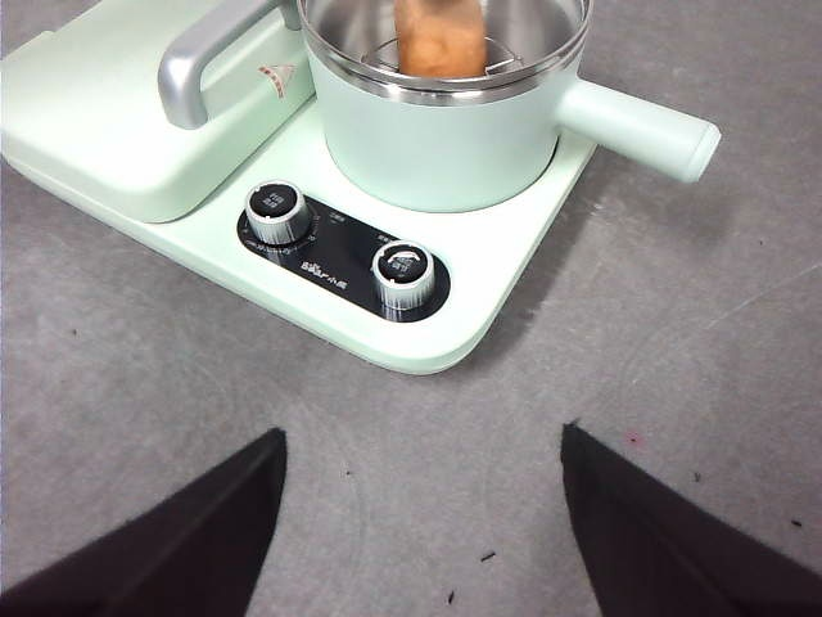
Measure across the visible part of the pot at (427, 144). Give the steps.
Real size ≈ 18.6 cm
Edges: (320, 106), (659, 106)
Size in pixels = 659 − 320 = 339 px
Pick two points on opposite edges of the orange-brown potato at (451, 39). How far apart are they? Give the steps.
Real size ≈ 4.8 cm
Edges: (398, 39), (483, 39)
Size in pixels = 483 − 398 = 85 px
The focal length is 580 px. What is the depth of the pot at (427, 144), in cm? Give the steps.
Depth = focal length × real size / size in pixels = 580 × 18.6 / 339 = 31.8 cm
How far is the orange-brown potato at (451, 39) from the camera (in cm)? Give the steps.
Depth = focal length × real size / size in pixels = 580 × 4.8 / 85 = 32.8 cm
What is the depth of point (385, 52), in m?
0.374
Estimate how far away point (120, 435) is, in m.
0.334
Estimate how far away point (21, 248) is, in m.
0.405
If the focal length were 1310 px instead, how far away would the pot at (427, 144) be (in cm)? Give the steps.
Depth = focal length × real size / size in pixels = 1310 × 18.6 / 339 = 71.9 cm
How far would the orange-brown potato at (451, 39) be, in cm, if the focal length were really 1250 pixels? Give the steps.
Depth = focal length × real size / size in pixels = 1250 × 4.8 / 85 = 70.6 cm
